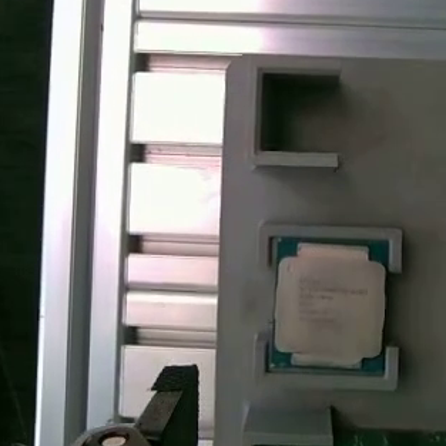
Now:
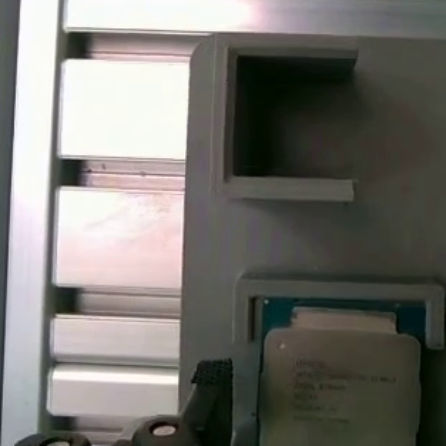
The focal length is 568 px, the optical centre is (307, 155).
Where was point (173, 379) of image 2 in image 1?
[212, 300]
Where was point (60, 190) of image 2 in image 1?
[132, 166]
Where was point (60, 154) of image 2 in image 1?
[132, 140]
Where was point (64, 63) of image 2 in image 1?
[134, 75]
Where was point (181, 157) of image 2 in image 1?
[218, 142]
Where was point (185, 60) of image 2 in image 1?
[222, 73]
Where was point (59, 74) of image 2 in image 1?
[130, 83]
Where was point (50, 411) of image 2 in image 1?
[125, 323]
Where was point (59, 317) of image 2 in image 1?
[131, 255]
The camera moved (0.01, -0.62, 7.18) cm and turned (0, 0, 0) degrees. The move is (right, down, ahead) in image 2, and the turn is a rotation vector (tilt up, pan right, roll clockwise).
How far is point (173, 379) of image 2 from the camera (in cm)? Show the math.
In image 1: (212, 300)
Lens distortion: small
With the camera's turn undone = (212, 300) rotated by (0, 0, 0) degrees = (212, 300)
Shift in y = 300 − 379 = -79 px
Pixels from centre = 300 − 155 = 145 px
Depth = (focal length × move down − pixels from centre × move ahead) ÷ shift = (568 × (-0.62) − 145 × 7.18) ÷ (-79) = (-352.16 − 1041.1) ÷ (-79) = -1393.26 ÷ (-79) = 17.6 cm
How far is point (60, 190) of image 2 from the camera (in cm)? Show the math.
In image 1: (132, 166)
Lens distortion: small
With the camera's turn undone = (132, 166) rotated by (0, 0, 0) degrees = (132, 166)
Shift in x = 132 − 60 = 72 px
Pixels from centre = 132 − 307 = -175 px
Depth = (focal length × move right − pixels from centre × move ahead) ÷ shift = (568 × 0.01 − (-175) × 7.18) ÷ 72 = (5.68 − (-1256.5)) ÷ 72 = 1262.18 ÷ 72 = 17.5 cm
